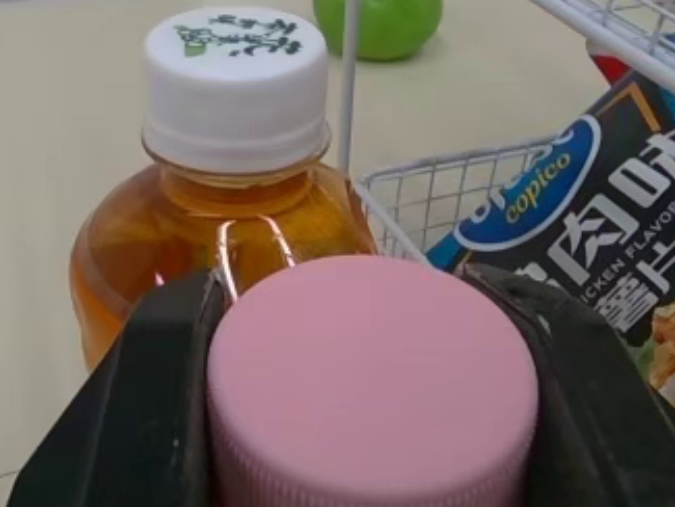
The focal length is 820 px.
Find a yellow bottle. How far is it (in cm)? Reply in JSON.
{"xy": [374, 389], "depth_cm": 7.3}
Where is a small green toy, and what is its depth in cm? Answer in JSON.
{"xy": [401, 5], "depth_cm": 45.4}
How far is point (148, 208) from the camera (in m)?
0.138
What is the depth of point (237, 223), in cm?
13.0
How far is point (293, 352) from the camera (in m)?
0.077
